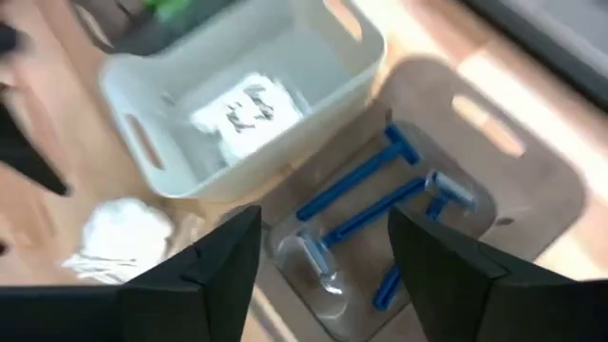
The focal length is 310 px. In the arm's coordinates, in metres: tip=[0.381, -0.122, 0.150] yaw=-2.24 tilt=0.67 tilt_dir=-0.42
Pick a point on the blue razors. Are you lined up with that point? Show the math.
Blue razors: at (359, 222)
Where the gripper would land, going straight down: (352, 244)
Gap right in the image: about 0.006 m
Gap up in the image: about 0.016 m
Image right, in the arm's axes = (cos(yaw), sin(yaw)) = (cos(-2.24), sin(-2.24)) = (-0.620, -0.784)
Image up, in the arm's axes = (-sin(yaw), cos(yaw)) = (0.784, -0.620)
Move = gap right * image right + gap up * image up = 0.006 * (-0.620, -0.784) + 0.016 * (0.784, -0.620) = (0.009, -0.015) m
Goal = tip + move = (0.381, -0.122) + (0.009, -0.015) = (0.390, -0.137) m
Distance to move = sqrt(0.009^2 + (-0.015)^2) = 0.017 m
Lined up (within 0.02 m)? 0.017 < 0.02, so yes
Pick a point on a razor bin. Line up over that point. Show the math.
Razor bin: at (514, 205)
Where the gripper would land, going straight down: (352, 244)
Gap right in the image: about 0.121 m
Gap up in the image: about 0.026 m
Image right, in the arm's axes = (cos(yaw), sin(yaw)) = (cos(-2.24), sin(-2.24)) = (-0.620, -0.784)
Image up, in the arm's axes = (-sin(yaw), cos(yaw)) = (0.784, -0.620)
Move = gap right * image right + gap up * image up = 0.121 * (-0.620, -0.784) + 0.026 * (0.784, -0.620) = (-0.055, -0.111) m
Goal = tip + move = (0.381, -0.122) + (-0.055, -0.111) = (0.326, -0.233) m
Distance to move = sqrt((-0.055)^2 + (-0.111)^2) = 0.124 m
Lined up before the move (within 0.02 m)? 0.124 >= 0.02, so no
